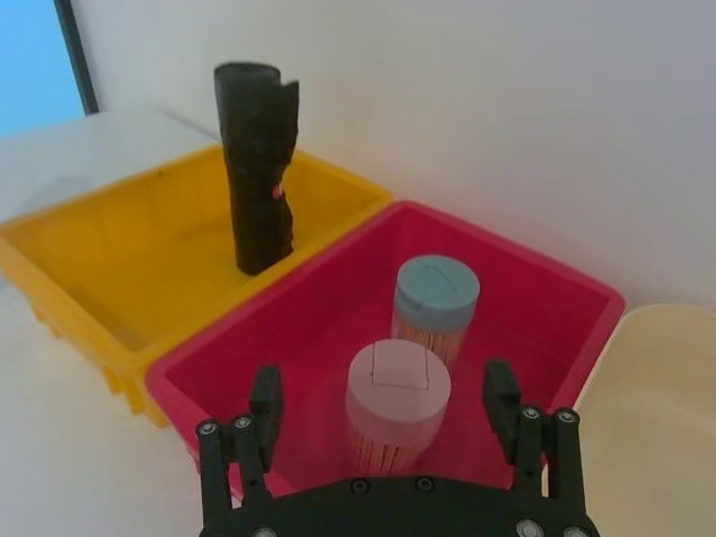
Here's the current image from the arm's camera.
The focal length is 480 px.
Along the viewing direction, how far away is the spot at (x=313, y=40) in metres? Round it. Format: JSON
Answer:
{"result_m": 0.43}
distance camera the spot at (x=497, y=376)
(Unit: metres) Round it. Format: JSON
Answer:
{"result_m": 0.16}
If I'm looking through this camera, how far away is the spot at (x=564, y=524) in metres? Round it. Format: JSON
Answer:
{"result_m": 0.10}
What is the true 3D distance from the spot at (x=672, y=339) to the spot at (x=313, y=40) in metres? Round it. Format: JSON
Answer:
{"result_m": 0.37}
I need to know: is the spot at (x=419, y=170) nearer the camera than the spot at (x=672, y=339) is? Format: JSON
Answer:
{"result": false}
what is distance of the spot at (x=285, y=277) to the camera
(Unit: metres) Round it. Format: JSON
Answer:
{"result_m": 0.30}
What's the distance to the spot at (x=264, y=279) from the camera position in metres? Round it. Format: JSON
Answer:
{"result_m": 0.29}
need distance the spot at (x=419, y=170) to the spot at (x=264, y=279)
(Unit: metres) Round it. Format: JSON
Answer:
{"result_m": 0.19}
